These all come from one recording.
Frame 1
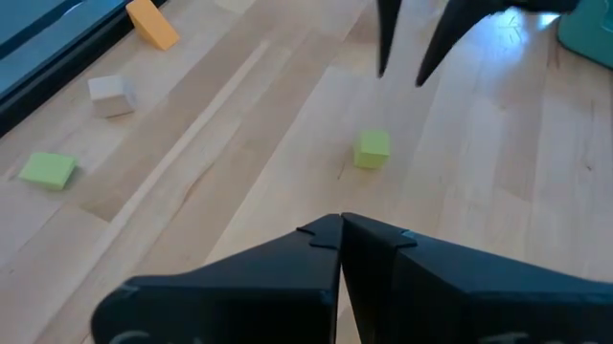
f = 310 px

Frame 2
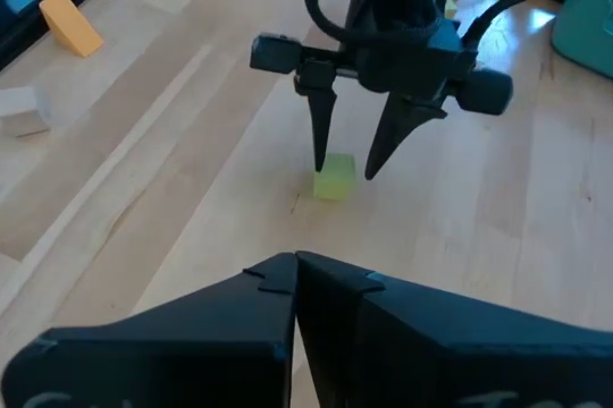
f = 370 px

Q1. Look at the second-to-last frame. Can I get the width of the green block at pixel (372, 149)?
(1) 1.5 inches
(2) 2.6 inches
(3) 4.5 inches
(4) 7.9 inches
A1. (1) 1.5 inches

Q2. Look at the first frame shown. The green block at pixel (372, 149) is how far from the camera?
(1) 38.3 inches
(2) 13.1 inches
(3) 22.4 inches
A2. (2) 13.1 inches

